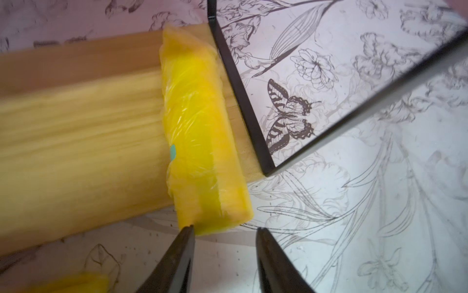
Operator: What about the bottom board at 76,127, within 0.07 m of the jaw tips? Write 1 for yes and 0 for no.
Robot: 0
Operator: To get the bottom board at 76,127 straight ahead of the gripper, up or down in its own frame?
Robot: up
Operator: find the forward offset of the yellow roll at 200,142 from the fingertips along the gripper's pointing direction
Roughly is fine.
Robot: 4 cm
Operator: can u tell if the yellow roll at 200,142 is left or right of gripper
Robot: left
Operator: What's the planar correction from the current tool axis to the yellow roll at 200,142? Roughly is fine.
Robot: 2 cm left, then 4 cm up
